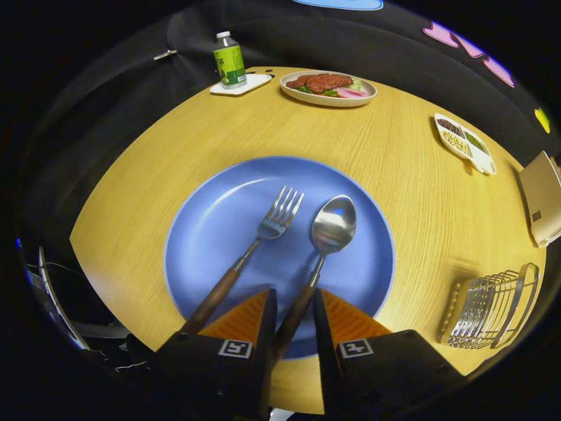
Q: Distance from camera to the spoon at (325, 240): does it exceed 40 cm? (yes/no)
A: no
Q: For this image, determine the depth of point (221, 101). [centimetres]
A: around 34.5 cm
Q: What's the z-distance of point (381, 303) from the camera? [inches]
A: around 4.6 in
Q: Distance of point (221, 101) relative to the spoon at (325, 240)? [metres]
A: around 0.396 m
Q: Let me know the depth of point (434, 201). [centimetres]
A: around 18.6 cm
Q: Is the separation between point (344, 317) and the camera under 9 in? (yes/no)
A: yes
